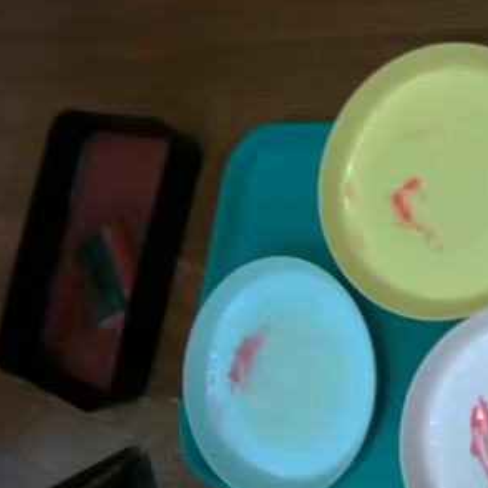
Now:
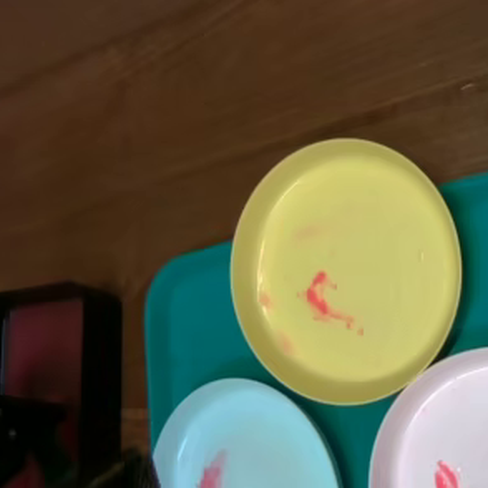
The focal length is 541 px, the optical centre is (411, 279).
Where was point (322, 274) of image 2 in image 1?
[415, 181]
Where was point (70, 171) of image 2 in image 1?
[182, 9]
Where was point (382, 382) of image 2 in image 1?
[447, 305]
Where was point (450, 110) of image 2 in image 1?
out of view
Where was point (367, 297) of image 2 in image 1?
[455, 217]
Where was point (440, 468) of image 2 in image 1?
[479, 404]
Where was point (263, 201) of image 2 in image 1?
[376, 90]
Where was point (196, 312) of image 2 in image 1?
[275, 185]
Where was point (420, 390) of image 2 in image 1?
[483, 324]
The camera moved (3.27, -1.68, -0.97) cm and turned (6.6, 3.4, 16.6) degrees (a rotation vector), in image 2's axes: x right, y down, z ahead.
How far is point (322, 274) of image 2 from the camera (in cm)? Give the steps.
Same point in image 1: (415, 181)
Lens distortion: small
Without the rotation = (415, 181) rotated by (-6.6, -3.4, -16.6) degrees = (364, 251)
Disparity in x = 364 - 322 = 42 px
Pixels from centre = 364 - 411 = -47 px
Depth = (focal length * move right - pixels from centre * move ahead) / disparity = (541 * 3.27 - (-47) * (-0.97)) / 42 = (1769.07 - 45.59) / 42 = 1723.48 / 42 = 41.0 cm
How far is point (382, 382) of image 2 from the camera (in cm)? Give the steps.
Same point in image 1: (447, 305)
Lens distortion: small
Without the rotation = (447, 305) rotated by (-6.6, -3.4, -16.6) degrees = (430, 360)
Disparity in x = 430 - 382 = 48 px
Pixels from centre = 430 - 411 = 19 px
Depth = (focal length * move right - pixels from centre * move ahead) / disparity = (541 * 3.27 - 19 * (-0.97)) / 48 = (1769.07 - (-18.43)) / 48 = 1787.5 / 48 = 37.2 cm
